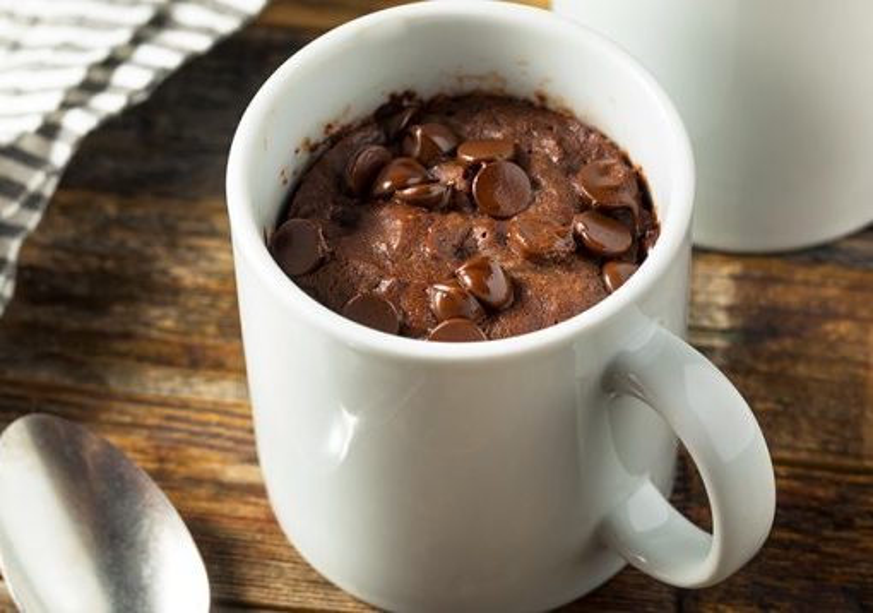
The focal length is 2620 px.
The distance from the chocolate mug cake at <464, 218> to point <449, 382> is 4.7 cm.
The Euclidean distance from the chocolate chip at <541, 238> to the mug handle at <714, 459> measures 5.8 cm.
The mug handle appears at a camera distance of 45.9 cm.
